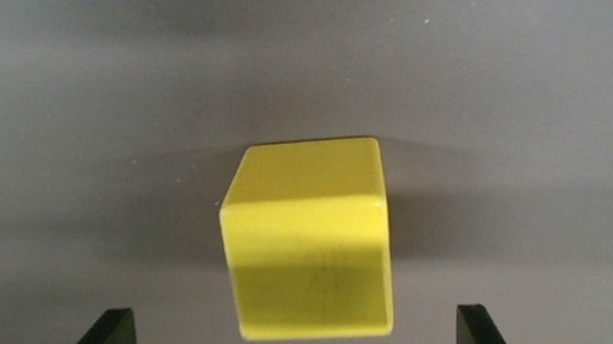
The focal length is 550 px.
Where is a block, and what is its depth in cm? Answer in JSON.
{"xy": [303, 212], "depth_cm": 16.4}
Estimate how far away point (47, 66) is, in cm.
20.1
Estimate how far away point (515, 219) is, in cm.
21.5
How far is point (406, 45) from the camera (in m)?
0.194
